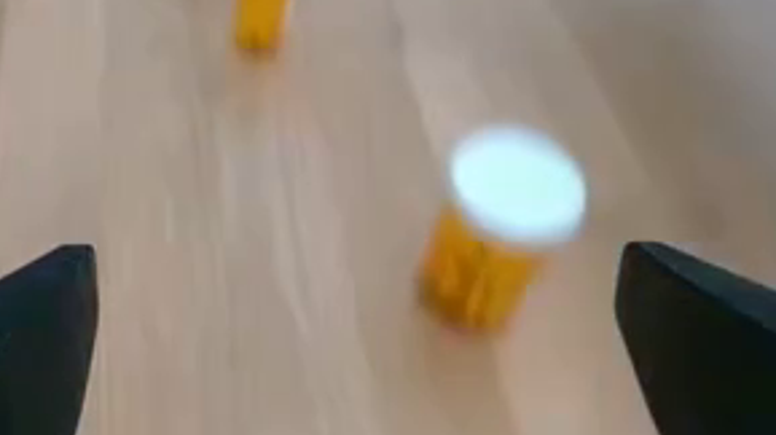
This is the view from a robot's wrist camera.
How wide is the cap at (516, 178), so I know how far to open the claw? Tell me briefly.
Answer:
Roughly 1.7 in.
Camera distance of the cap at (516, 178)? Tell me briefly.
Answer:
Depth: 11.1 in.
